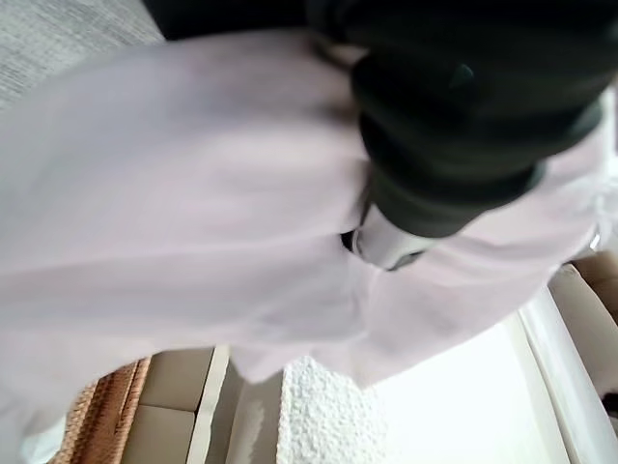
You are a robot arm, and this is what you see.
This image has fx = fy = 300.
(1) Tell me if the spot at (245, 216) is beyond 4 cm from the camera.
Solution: yes
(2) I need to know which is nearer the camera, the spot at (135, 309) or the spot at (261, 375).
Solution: the spot at (135, 309)
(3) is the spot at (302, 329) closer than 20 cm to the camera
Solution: yes
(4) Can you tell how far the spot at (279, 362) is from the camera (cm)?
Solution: roughly 12.8 cm
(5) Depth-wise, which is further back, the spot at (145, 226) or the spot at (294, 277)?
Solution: the spot at (294, 277)
